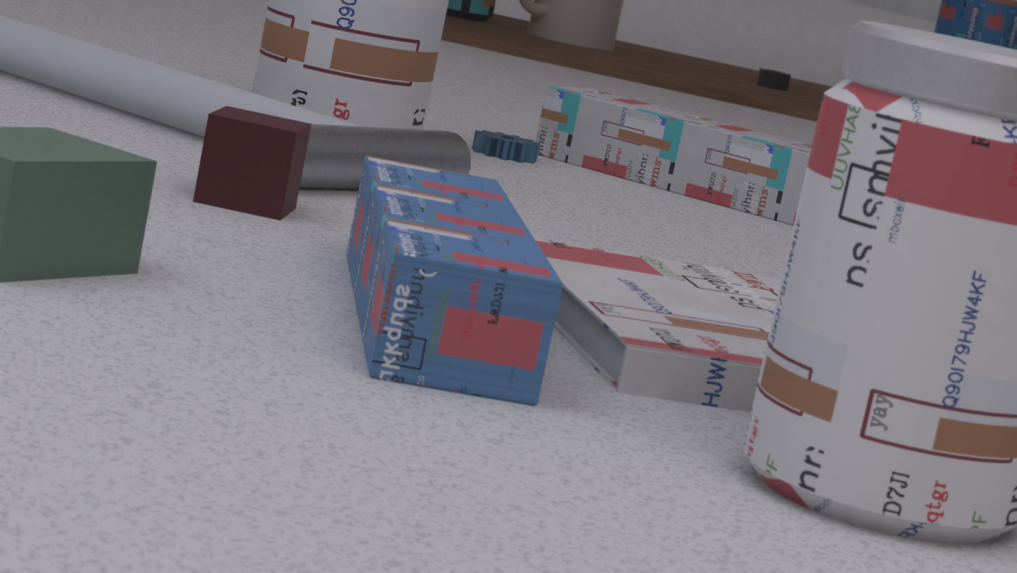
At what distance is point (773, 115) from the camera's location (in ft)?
5.74

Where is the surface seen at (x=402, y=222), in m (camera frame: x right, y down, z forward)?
(-0.031, -0.019, 0.671)

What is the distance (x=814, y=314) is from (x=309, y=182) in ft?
1.25

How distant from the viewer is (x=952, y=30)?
1.94m

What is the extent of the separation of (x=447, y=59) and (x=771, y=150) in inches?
21.71

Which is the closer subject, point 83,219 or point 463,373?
point 463,373

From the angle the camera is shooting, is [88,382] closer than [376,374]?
Yes

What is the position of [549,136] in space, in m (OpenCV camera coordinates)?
(0.022, -0.079, 1.197)

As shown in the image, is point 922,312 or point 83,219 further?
point 83,219

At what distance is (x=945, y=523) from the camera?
572 millimetres

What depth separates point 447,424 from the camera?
596 mm

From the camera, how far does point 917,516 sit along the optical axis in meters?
0.57

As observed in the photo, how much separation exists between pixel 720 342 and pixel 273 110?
33.3 cm

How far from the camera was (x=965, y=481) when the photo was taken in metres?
0.57

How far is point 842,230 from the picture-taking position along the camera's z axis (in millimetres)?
572

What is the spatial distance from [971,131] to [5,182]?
0.27 metres

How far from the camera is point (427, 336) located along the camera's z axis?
24.72 inches

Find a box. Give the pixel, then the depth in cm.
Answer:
[674, 151], 116.1 cm
